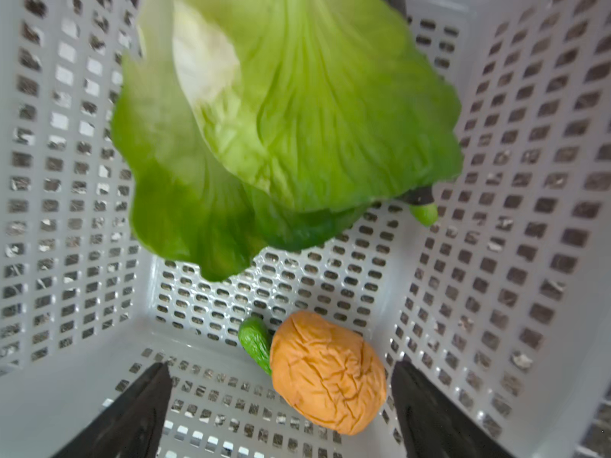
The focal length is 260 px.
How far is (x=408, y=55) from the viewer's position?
0.11 m

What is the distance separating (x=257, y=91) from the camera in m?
0.10

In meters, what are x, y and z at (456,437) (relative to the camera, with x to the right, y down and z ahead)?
(0.036, 0.047, 0.066)

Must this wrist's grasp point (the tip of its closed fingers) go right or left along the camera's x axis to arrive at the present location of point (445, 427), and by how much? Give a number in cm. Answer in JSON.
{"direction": "right", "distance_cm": 4.6}

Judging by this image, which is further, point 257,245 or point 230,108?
point 257,245

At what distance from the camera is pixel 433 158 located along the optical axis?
0.331 ft

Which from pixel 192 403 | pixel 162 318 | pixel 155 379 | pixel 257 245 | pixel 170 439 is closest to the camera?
pixel 155 379

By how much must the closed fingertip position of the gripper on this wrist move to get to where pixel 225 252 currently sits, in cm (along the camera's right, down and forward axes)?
(-2.8, -4.0, 2.6)

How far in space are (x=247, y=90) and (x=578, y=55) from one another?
0.15 m

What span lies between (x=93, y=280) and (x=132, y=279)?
0.03 meters

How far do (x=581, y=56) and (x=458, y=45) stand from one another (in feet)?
0.24

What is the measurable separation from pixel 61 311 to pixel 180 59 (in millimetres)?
154

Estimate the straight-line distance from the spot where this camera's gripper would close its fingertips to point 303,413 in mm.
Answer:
90

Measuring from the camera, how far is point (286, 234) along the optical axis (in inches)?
4.17

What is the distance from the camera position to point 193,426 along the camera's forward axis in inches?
6.28

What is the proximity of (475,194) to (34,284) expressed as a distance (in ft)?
0.82

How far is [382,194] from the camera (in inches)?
3.78

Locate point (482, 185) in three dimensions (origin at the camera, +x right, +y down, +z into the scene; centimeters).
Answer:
(9.8, -2.3, 15.6)

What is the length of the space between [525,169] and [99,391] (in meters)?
0.27

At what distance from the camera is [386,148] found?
9.8cm

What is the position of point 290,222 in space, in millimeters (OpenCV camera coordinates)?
(-7, -2, 103)

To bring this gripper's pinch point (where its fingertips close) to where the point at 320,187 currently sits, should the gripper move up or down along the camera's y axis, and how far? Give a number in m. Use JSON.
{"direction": "up", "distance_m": 0.065}

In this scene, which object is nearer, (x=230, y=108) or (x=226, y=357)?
(x=230, y=108)

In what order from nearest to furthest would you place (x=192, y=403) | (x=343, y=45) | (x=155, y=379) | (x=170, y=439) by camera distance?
(x=155, y=379) < (x=343, y=45) < (x=170, y=439) < (x=192, y=403)

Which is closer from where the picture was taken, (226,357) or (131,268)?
(131,268)

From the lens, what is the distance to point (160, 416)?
8.2cm

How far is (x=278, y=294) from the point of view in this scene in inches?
8.00
